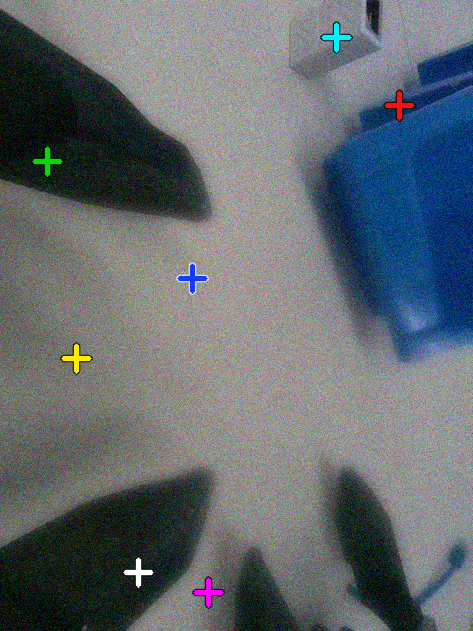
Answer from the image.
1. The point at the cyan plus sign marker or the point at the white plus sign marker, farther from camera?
The point at the cyan plus sign marker.
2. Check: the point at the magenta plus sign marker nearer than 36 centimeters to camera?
Yes.
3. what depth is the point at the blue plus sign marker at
13.6 centimeters.
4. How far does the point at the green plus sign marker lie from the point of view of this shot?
6.4 centimeters.
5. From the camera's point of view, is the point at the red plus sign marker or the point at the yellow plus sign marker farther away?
The point at the red plus sign marker.
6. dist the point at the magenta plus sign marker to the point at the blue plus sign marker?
12.4 centimeters.
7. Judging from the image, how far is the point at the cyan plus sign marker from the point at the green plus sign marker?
14.3 centimeters.
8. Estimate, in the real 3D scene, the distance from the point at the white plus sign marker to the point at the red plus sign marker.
20.2 centimeters.
